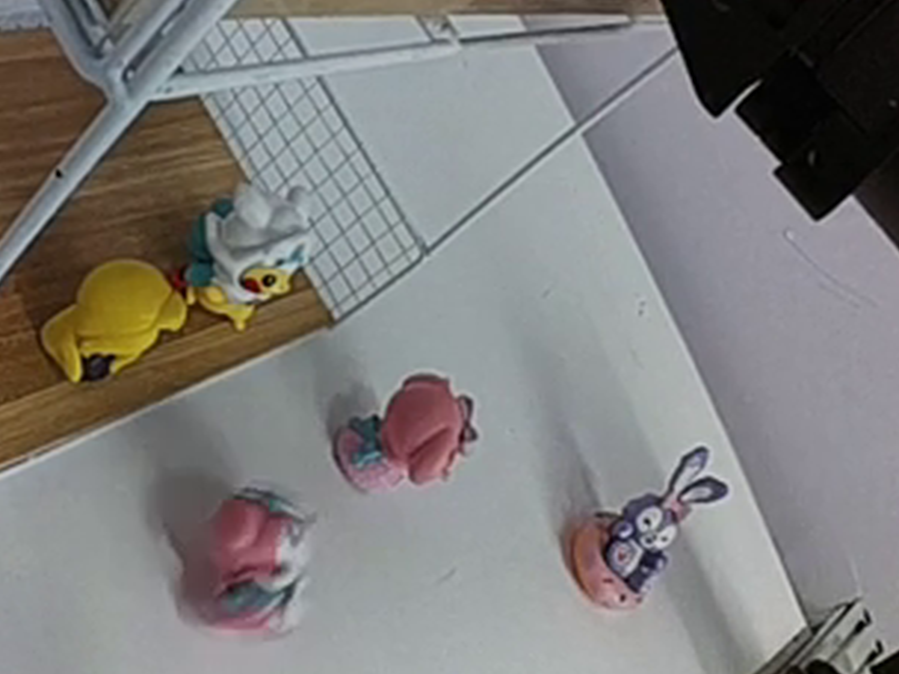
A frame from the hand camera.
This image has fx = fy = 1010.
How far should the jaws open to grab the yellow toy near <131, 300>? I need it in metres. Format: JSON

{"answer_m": 0.034}

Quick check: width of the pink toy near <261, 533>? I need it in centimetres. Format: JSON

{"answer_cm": 3.6}

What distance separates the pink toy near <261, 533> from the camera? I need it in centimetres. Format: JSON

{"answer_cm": 36.0}

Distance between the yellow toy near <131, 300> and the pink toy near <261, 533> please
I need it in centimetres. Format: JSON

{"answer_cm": 9.9}

